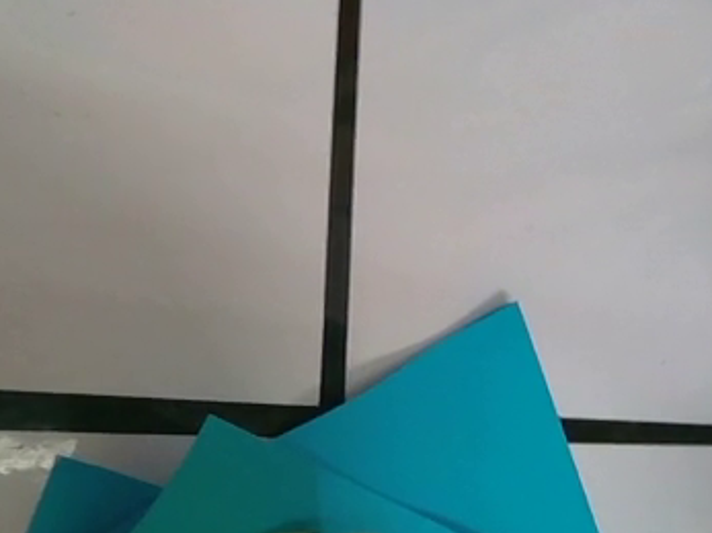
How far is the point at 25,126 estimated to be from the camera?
0.274ft

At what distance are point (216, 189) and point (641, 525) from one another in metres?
0.09

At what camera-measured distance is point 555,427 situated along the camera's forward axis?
123mm

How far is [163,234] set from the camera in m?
0.09

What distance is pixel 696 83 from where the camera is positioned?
0.529ft

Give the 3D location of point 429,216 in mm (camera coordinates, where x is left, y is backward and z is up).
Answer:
(-10, -116, 7)

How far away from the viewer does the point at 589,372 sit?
0.436 ft

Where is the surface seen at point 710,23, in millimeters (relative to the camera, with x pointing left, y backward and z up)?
(-71, -167, 49)

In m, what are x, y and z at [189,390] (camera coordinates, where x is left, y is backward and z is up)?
(0.019, -0.091, -0.014)

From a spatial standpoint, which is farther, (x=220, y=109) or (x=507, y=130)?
(x=507, y=130)

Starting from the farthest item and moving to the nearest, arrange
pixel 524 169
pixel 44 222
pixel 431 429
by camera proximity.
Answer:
pixel 524 169 > pixel 431 429 > pixel 44 222

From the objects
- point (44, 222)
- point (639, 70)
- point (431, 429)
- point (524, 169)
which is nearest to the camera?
point (44, 222)

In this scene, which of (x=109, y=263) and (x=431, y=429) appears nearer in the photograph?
(x=109, y=263)

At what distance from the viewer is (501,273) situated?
0.12 m

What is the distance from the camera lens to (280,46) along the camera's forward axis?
0.341 ft

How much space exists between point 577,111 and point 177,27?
72 mm

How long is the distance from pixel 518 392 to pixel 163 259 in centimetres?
5.7

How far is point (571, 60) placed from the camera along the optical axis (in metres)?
0.14

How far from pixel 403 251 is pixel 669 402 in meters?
0.06

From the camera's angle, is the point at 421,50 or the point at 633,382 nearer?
the point at 421,50

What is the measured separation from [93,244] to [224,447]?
0.03 meters

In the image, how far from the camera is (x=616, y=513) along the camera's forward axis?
0.13 metres

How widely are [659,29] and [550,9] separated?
3.1cm
